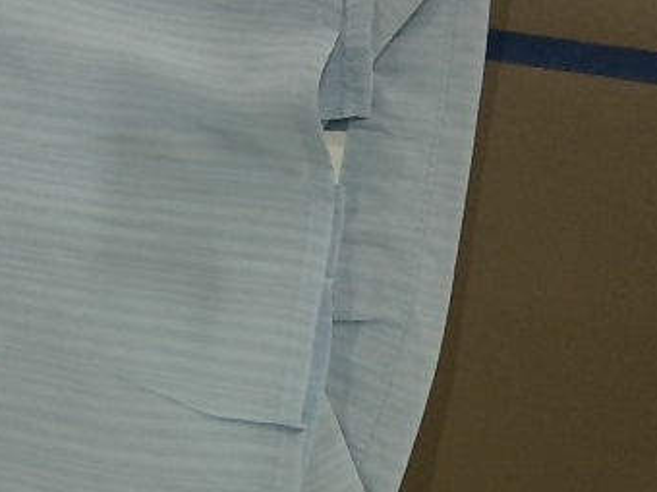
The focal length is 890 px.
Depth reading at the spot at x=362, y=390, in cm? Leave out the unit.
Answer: 28.3
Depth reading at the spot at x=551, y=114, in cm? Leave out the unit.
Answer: 27.8
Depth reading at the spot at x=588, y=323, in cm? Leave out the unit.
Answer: 27.3
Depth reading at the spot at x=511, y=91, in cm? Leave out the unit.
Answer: 28.0
